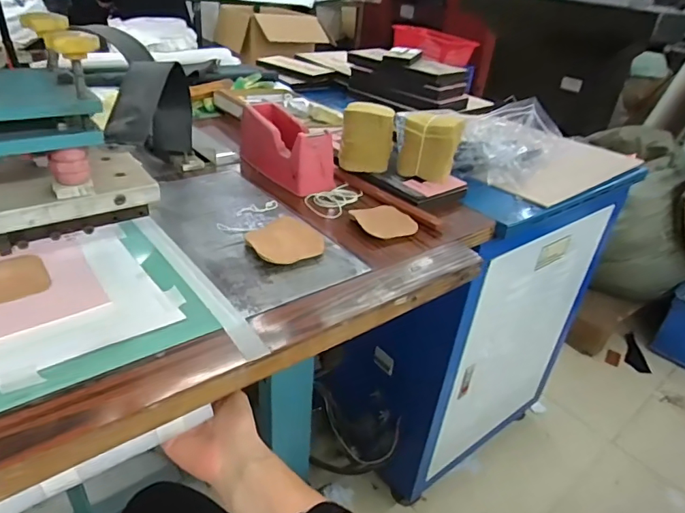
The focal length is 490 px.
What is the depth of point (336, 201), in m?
0.750
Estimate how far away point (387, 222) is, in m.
0.686
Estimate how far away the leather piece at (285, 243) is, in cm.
61.5
